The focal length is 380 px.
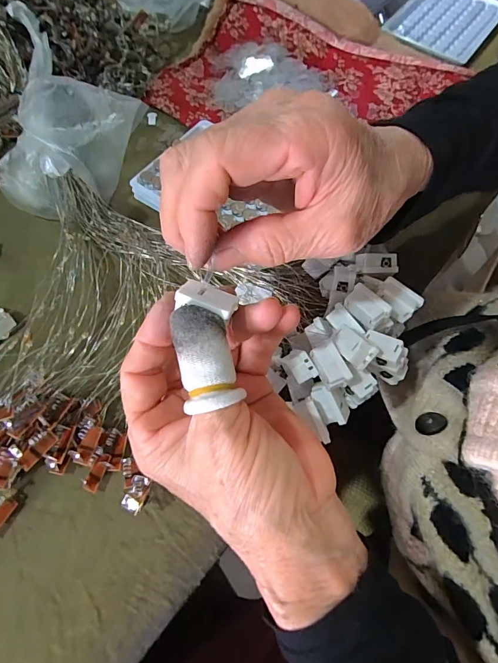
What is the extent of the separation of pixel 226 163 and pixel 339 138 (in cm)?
4.3

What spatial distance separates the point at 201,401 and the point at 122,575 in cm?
13.2

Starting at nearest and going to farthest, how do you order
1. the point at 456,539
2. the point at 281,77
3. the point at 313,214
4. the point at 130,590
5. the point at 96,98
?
the point at 313,214 < the point at 130,590 < the point at 456,539 < the point at 96,98 < the point at 281,77

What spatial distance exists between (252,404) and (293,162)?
116mm

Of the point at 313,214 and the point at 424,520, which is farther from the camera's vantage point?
the point at 424,520

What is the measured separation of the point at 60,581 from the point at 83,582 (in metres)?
0.013

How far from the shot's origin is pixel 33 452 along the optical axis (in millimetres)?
209

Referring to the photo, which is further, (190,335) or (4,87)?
(4,87)

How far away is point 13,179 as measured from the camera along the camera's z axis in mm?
285

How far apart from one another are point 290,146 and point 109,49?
1.217 feet

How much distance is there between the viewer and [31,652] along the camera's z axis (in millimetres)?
199

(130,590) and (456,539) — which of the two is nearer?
(130,590)

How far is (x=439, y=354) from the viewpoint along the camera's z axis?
0.305 meters

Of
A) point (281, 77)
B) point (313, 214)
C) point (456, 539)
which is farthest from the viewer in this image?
point (281, 77)

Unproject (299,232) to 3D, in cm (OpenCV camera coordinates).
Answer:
(2.1, -4.2, 15.9)

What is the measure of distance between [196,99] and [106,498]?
0.353 m

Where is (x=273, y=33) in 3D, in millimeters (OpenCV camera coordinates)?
(25, -306, 376)

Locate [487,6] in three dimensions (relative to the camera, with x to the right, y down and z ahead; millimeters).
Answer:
(275, -376, 428)

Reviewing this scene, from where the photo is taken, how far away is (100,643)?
202 mm

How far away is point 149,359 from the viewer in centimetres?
18.0

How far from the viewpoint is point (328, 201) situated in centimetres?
15.5

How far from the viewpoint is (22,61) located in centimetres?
32.2

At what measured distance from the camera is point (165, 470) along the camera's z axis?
0.555 ft
